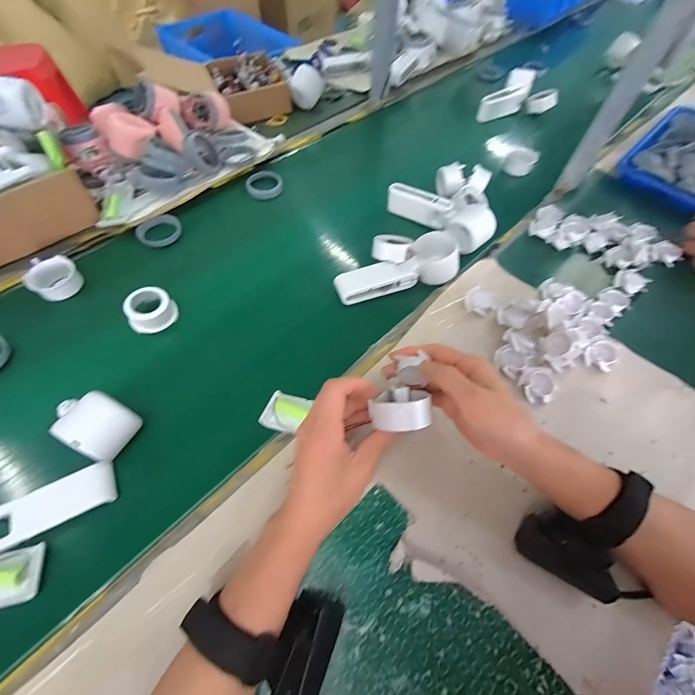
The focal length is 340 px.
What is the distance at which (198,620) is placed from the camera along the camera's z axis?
228 millimetres

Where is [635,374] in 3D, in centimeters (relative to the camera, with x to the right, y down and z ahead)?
(33.4, 3.1, 39.0)

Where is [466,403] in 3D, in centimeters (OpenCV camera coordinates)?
(9.5, 4.5, 26.9)

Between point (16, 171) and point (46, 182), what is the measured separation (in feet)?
0.111

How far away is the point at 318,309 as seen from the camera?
63.2cm

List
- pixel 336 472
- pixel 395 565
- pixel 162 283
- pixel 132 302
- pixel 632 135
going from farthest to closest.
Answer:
pixel 632 135, pixel 162 283, pixel 132 302, pixel 395 565, pixel 336 472

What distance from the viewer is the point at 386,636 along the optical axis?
0.266 metres

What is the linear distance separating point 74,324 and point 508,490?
21.57 inches

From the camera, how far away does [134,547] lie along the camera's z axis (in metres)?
0.356

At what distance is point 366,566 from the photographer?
289 mm

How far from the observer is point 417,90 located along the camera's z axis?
2.615 ft

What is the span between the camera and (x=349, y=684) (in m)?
0.250

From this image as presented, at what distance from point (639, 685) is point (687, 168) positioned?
2.248ft

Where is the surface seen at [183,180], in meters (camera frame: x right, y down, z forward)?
(-0.261, -0.265, 0.537)

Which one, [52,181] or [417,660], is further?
[52,181]

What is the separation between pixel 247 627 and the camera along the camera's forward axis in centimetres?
21.8

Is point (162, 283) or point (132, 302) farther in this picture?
point (162, 283)

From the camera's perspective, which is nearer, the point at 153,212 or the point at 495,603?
the point at 495,603

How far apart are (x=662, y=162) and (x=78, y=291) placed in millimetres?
915

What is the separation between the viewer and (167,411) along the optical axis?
0.453 meters

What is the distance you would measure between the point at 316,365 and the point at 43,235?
42.5 centimetres

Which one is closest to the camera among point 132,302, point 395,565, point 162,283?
point 395,565

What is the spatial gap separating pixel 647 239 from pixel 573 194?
0.471 ft
